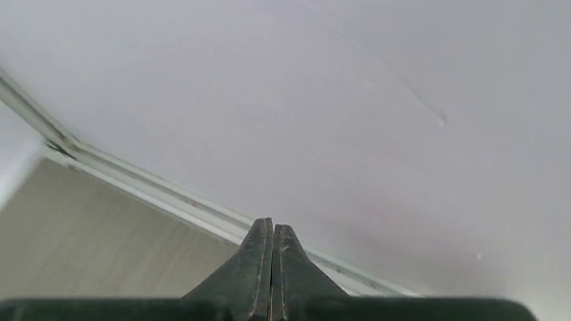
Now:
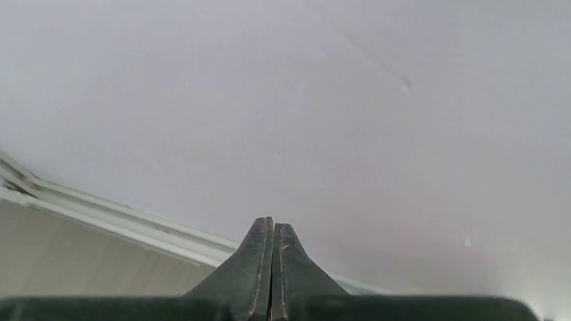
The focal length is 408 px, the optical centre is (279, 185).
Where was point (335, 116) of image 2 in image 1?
[372, 135]
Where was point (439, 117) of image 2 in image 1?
[468, 150]
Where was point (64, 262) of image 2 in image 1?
[99, 224]
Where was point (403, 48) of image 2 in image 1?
[444, 90]
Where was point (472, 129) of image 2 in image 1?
[498, 164]
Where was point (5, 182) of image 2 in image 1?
[48, 141]
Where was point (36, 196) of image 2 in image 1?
[76, 158]
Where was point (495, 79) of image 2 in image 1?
[525, 128]
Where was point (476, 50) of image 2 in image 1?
[510, 102]
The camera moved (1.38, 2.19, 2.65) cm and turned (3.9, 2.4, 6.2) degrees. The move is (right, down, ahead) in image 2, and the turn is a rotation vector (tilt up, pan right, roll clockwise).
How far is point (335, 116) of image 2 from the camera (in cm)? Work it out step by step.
In image 1: (372, 135)
Lens distortion: small
Corrected for the turn = (372, 135) rotated by (-3.9, -2.4, -6.2) degrees = (349, 155)
Disparity in y = 155 - 116 = 39 px
Pixels from centre = 155 - 185 = -30 px
Depth = (focal length * move down - pixels from centre * move ahead) / disparity = (408 * 2.19 - (-30) * 2.65) / 39 = (893.52 - (-79.5)) / 39 = 973.02 / 39 = 24.9 cm
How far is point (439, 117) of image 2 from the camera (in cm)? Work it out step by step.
In image 1: (468, 150)
Lens distortion: small
Corrected for the turn = (468, 150) rotated by (-3.9, -2.4, -6.2) degrees = (444, 159)
Disparity in y = 159 - 117 = 42 px
Pixels from centre = 159 - 185 = -26 px
Depth = (focal length * move down - pixels from centre * move ahead) / disparity = (408 * 2.19 - (-26) * 2.65) / 42 = (893.52 - (-68.9)) / 42 = 962.42 / 42 = 22.9 cm
